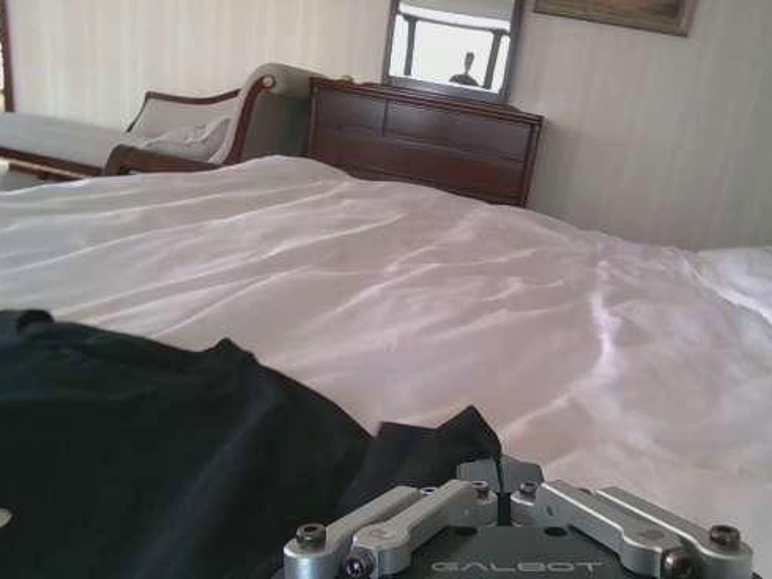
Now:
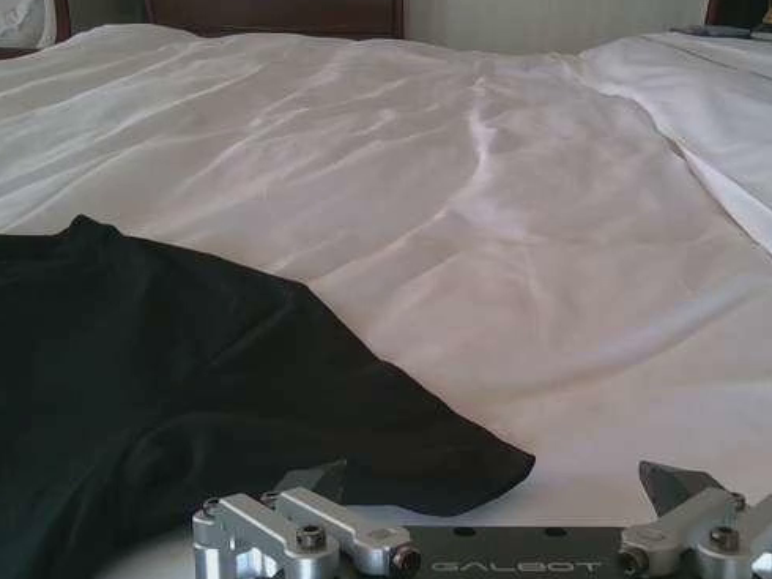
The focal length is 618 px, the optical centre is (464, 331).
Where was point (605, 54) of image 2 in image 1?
[728, 260]
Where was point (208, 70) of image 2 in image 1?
[356, 210]
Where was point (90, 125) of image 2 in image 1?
[247, 245]
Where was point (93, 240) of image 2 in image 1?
[231, 364]
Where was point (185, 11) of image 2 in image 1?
[339, 150]
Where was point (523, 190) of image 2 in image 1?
[648, 392]
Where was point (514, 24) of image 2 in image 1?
[630, 209]
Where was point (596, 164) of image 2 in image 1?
[724, 378]
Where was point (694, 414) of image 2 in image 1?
out of view
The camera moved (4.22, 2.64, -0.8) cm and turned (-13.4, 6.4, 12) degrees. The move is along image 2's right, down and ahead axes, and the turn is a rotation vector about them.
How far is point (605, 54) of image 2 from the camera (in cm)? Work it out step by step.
In image 1: (728, 260)
Lens distortion: small
With the camera's turn undone = (728, 260) rotated by (13.4, -6.4, -12) degrees = (628, 65)
Parallax in x = 628 - 605 = 23 px
Pixels from centre = 628 - 464 = 164 px
Depth = (focal length * move right - pixels from centre * move ahead) / parallax = (618 * 4.22 - 164 * (-0.8)) / 23 = (2607.96 - (-131.2)) / 23 = 2739.16 / 23 = 119.1 cm
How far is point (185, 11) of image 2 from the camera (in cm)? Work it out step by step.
In image 1: (339, 150)
Lens distortion: small
With the camera's turn undone = (339, 150) rotated by (13.4, -6.4, -12) degrees = (192, 13)
Parallax in x = 192 - 185 = 7 px, too small to triangulate
Estimated depth: about 259.9 cm
